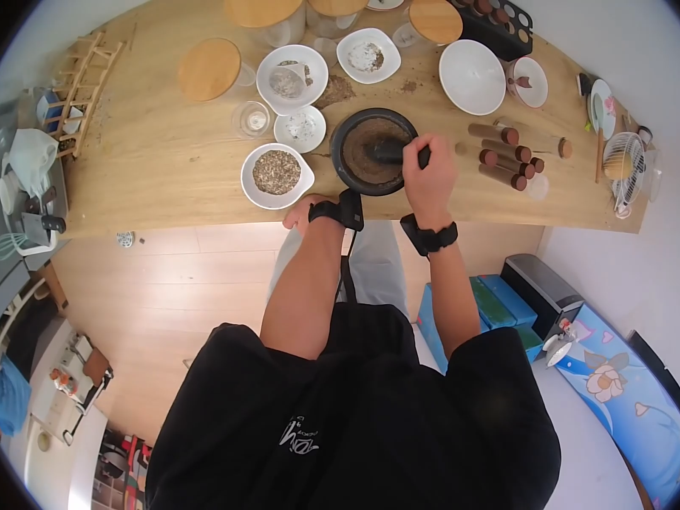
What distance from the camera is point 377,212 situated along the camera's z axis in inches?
20.63

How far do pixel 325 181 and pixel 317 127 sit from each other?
103 mm

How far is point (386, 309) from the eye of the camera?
533mm

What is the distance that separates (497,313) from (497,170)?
122.4 cm

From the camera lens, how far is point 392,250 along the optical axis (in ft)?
2.396

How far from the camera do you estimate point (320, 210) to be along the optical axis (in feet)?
1.372

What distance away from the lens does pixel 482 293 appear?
1.570 meters

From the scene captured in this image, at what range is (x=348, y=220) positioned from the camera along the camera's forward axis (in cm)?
39.5

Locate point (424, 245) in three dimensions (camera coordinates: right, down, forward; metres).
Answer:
(0.127, -0.015, 0.381)

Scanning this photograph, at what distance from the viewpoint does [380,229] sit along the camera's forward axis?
2.677ft

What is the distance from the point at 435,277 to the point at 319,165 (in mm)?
278

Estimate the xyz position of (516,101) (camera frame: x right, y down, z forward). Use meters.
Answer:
(0.399, -0.354, 0.419)

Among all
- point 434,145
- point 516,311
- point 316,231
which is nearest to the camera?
point 434,145

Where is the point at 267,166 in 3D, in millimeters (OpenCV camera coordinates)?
(-126, -150, 418)

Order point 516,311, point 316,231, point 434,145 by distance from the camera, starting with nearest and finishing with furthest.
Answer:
point 434,145 < point 316,231 < point 516,311

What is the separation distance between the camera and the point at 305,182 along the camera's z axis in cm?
42.1

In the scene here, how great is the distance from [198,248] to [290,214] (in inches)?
44.22

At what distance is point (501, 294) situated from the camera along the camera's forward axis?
151.7 centimetres

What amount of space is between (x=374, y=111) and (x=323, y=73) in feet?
0.366

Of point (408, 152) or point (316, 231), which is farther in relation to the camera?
point (316, 231)

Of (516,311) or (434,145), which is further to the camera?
(516,311)

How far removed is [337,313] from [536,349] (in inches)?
55.55
